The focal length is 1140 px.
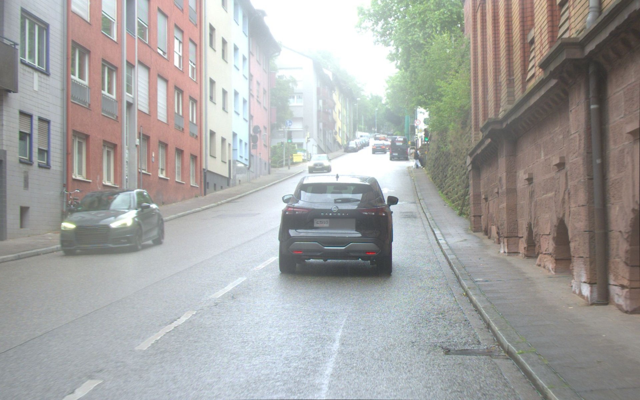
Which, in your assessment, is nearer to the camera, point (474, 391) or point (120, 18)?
point (474, 391)

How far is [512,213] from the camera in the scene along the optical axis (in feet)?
70.5

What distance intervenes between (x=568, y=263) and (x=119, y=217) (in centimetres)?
1155

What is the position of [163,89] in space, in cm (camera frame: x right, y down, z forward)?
(-622, -429, 4614)

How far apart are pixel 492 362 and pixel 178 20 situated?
41.3m

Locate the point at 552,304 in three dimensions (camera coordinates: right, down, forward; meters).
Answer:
(2.71, 1.24, 13.20)

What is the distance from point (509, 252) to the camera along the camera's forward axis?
2190 centimetres

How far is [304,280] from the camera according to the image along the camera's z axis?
17389 millimetres

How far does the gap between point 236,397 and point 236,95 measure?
57.3 metres

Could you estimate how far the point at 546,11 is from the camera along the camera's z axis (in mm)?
17953

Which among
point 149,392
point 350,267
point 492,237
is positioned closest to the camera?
point 149,392

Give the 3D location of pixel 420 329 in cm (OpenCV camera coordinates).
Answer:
(109, 140, 1210)

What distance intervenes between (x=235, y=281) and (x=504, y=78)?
1020 cm

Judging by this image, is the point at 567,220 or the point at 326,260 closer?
the point at 567,220

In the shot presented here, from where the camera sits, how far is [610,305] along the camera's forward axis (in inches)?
498

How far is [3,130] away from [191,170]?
79.3 feet

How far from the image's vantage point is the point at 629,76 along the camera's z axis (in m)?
12.1

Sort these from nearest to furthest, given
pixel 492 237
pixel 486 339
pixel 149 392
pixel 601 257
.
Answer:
pixel 149 392 < pixel 486 339 < pixel 601 257 < pixel 492 237

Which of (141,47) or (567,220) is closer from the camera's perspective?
(567,220)

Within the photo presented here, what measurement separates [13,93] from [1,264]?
25.7 feet

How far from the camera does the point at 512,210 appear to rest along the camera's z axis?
70.5 feet

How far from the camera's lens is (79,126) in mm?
34163

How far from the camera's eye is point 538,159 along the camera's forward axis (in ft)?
63.5
